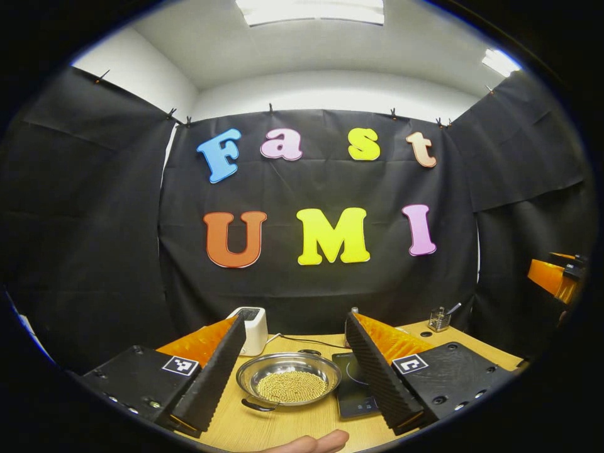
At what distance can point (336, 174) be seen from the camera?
974 mm

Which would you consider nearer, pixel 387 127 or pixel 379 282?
pixel 379 282

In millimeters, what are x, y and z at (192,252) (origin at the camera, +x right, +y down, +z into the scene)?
(-536, 143, 872)

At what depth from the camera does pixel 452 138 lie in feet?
3.069

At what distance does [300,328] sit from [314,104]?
5.654 feet

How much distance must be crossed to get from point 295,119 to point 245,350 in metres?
1.266

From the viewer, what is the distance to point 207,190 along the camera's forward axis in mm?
928

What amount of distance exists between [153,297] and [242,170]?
843 mm

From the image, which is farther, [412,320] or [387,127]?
[387,127]

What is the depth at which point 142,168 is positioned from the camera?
762 millimetres

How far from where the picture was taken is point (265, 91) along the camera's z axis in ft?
4.551

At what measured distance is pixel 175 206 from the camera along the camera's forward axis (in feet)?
2.969

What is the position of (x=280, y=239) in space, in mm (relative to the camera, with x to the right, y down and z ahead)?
(-96, 67, 910)

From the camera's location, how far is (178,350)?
0.239ft

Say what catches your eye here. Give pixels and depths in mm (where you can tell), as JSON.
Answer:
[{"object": "white toaster", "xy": [253, 326], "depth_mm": 548}, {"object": "wooden table", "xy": [276, 428]}, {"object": "shallow steel pot", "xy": [288, 384]}, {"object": "cable", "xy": [306, 340]}, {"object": "small glass holder", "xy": [438, 318]}, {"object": "black induction cooktop", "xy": [352, 390]}]

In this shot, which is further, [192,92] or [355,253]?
[192,92]

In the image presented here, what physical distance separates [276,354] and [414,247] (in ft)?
2.663

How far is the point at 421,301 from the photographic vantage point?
806 millimetres
